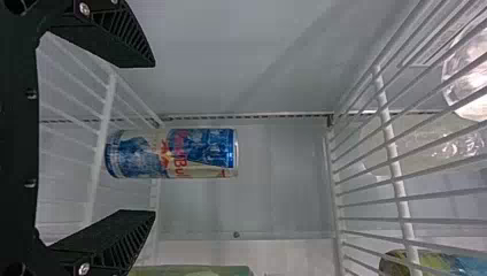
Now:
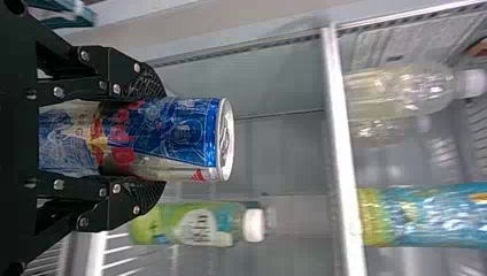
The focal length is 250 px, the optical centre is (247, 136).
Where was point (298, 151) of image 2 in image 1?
[288, 171]
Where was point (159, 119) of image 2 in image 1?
moved
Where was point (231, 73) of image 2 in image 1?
[223, 12]
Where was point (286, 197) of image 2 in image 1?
[272, 242]
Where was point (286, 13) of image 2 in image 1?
out of view
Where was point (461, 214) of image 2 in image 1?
out of view
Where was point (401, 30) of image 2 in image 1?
out of view
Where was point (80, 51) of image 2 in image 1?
moved
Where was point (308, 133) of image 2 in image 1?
[303, 147]
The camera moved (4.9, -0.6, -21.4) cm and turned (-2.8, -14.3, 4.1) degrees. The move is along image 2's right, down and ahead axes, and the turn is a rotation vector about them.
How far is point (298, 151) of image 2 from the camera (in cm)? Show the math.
Same point in image 1: (288, 171)
Lens distortion: small
Corrected for the turn = (288, 171) rotated by (2.8, 14.3, -4.1) degrees = (358, 155)
Parallax in x = 358 - 298 = 60 px
Pixels from centre = 358 - 247 = 111 px
Depth = (focal length · move right - pixels from centre · move ahead) / parallax = (250 · 4.9 - 111 · (-21.4)) / 60 = (1225 - (-2375.4)) / 60 = 3600.4 / 60 = 60.0 cm
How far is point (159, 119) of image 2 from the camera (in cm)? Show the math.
Same point in image 1: it moved, so can't triangulate
Depth by eye ≈ 14.5 cm
